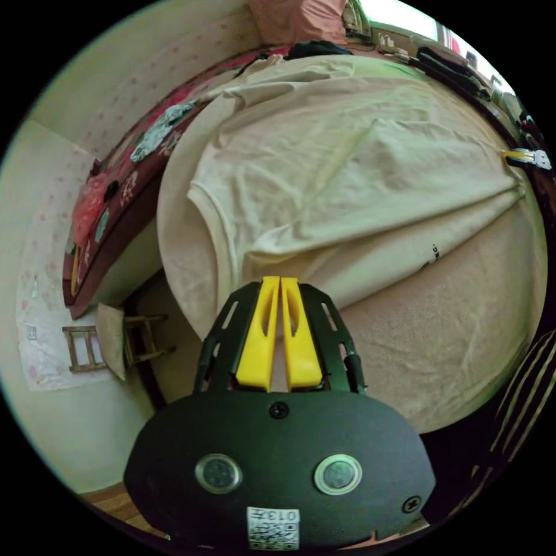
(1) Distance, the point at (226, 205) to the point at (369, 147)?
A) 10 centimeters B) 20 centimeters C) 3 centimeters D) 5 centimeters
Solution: B
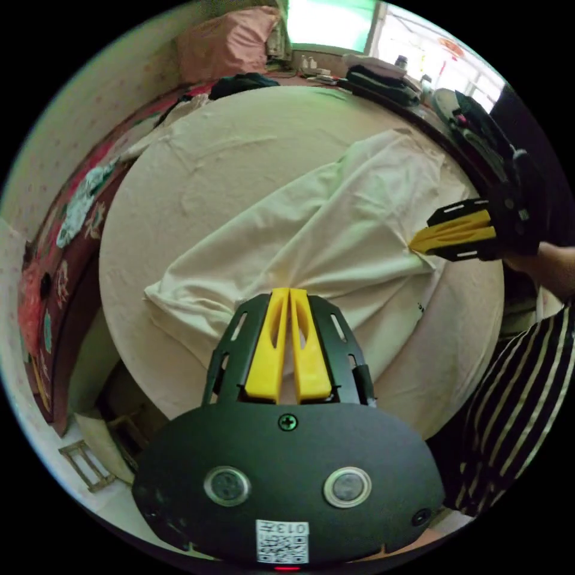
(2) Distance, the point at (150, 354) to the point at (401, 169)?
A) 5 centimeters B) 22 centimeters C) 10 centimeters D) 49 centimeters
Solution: D
